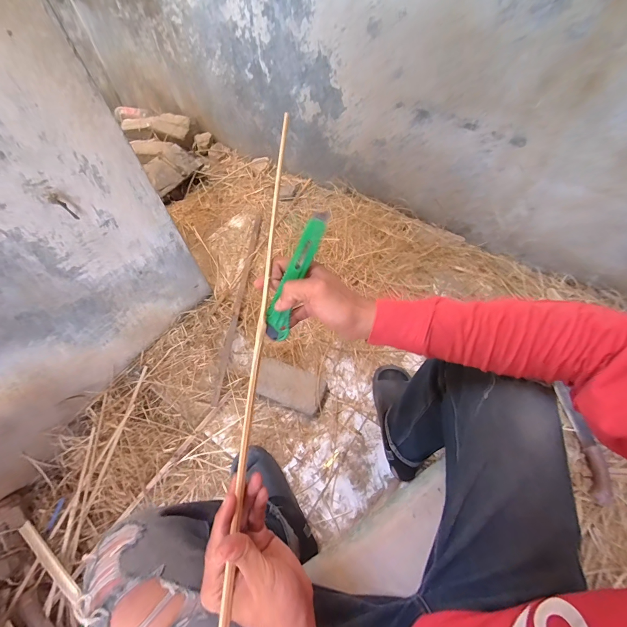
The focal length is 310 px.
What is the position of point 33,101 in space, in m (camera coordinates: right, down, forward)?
(-0.456, -0.345, 0.510)

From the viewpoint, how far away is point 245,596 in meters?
0.269

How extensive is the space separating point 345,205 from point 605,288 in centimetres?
91.6

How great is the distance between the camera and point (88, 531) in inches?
30.32

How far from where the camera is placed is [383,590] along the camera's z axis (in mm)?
487

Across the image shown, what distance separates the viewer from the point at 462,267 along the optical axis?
112.7 centimetres

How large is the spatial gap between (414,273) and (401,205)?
0.297m

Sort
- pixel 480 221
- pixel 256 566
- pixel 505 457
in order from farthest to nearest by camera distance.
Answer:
pixel 480 221 → pixel 505 457 → pixel 256 566

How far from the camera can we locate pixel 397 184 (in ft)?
3.906

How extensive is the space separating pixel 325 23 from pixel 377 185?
520mm

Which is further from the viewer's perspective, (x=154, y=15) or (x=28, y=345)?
(x=154, y=15)

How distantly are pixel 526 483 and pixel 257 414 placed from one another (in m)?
0.684

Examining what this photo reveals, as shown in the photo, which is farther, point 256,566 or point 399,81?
point 399,81

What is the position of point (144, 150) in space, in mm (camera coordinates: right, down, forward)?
(-849, -817, 1574)

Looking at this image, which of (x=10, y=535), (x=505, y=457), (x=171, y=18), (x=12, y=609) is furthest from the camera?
(x=171, y=18)

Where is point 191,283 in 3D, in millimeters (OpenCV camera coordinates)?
(-396, -96, 1015)

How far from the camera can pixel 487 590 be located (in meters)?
0.401

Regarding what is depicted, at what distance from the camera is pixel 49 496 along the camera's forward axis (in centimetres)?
84.0

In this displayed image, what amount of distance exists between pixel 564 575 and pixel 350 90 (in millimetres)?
1278

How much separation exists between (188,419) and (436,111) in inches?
46.44

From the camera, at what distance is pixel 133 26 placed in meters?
1.364

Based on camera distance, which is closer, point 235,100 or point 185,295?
point 185,295

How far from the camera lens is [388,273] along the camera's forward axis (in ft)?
3.695
